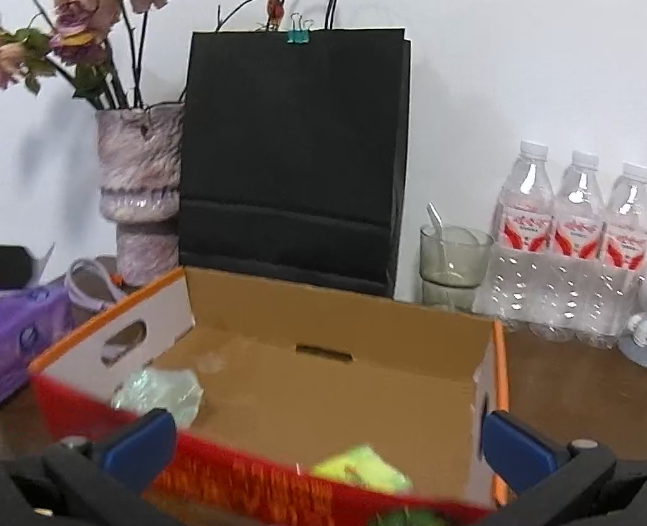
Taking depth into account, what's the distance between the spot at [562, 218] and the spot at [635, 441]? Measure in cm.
roughly 25.5 cm
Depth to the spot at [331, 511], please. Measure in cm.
roughly 23.5 cm
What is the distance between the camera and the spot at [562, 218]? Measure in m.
roughly 0.479 m
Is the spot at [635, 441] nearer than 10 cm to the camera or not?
no
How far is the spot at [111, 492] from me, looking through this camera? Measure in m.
roughly 0.065 m
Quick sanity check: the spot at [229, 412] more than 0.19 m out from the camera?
yes
